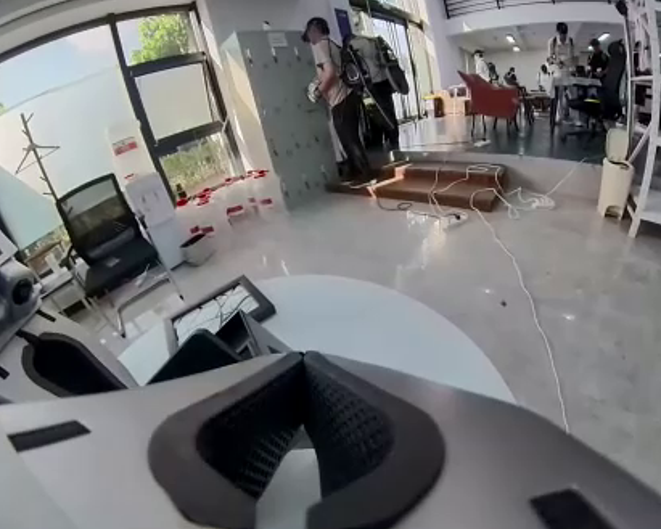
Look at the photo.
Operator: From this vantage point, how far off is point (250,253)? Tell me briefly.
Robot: Point (250,253) sits about 1.85 m away.
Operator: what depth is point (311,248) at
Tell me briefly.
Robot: I'd say 1.75 m.
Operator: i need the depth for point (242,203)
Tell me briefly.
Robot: The depth is 2.24 m.
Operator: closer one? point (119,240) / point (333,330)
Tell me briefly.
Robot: Point (333,330) is closer to the camera.
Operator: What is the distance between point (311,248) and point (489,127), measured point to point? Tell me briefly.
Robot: My estimate is 3.25 m.
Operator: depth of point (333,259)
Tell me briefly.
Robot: The camera is 1.59 m from point (333,259).
